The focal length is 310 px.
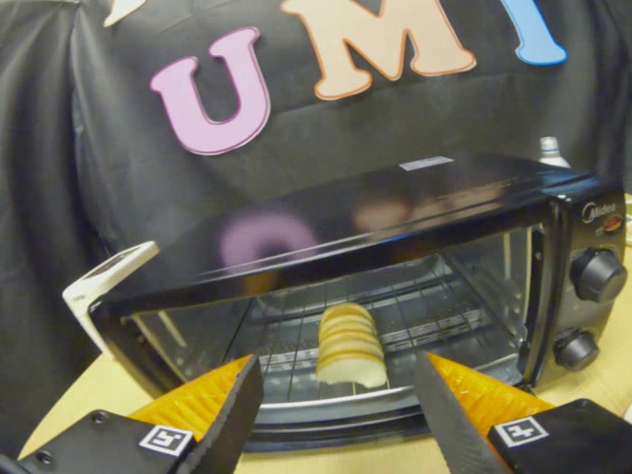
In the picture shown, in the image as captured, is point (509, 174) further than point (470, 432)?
Yes

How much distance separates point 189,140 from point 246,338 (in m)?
0.580

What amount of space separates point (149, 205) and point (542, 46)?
3.596 ft

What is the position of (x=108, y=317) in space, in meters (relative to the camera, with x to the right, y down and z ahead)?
(-0.132, 0.057, 0.158)

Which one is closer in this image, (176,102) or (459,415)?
(459,415)

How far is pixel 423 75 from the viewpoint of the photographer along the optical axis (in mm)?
526

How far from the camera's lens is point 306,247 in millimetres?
153

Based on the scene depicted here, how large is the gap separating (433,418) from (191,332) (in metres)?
0.195

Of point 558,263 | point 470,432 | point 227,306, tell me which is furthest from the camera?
point 227,306

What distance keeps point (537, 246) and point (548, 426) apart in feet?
0.407

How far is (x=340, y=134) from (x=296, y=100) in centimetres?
12.6

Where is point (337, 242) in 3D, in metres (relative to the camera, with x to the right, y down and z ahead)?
(0.010, 0.003, 0.149)

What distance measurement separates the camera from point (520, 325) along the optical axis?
0.600ft

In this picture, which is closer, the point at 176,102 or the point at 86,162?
the point at 176,102

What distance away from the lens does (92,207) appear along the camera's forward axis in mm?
761

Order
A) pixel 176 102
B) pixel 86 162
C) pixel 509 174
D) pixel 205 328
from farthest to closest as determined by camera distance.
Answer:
pixel 86 162, pixel 176 102, pixel 205 328, pixel 509 174

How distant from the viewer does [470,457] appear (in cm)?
5.9

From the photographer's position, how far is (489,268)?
0.224 meters

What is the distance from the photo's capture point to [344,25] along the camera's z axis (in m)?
0.497

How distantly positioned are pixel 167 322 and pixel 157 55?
0.780 metres

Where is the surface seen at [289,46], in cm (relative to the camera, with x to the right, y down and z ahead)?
(-6.4, -45.8, 53.6)

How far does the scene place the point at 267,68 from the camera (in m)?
0.566

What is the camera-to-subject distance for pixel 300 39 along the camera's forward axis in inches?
20.69
